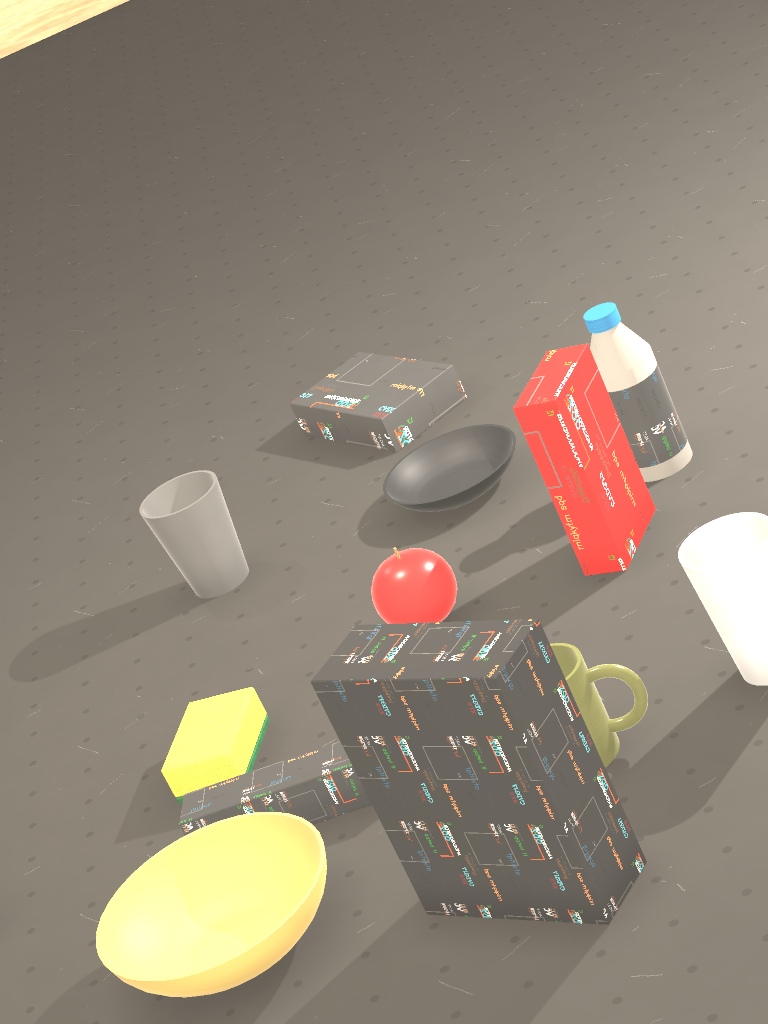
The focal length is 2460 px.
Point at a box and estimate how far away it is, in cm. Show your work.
Position in the image: (585, 459)
Edges: (543, 358), (628, 565)
Size in the image = √((628 − 543)² + (565 − 358)²) = 224 px
True size ≈ 18.7 cm
Distance from the camera = focal length × true size / size in the image = 2460 × 18.7 / 224 = 205.4 cm
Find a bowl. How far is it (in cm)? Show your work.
Position in the image: (215, 906)
Edges: (104, 964), (325, 854)
Size in the image = √((325 − 104)² + (964 − 854)²) = 247 px
True size ≈ 17.8 cm
Distance from the camera = focal length × true size / size in the image = 2460 × 17.8 / 247 = 177.3 cm
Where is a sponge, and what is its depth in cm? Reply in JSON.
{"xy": [215, 741], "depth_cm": 200.8}
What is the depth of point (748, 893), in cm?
162.7
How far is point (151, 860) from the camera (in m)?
1.86
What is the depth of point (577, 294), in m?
2.59
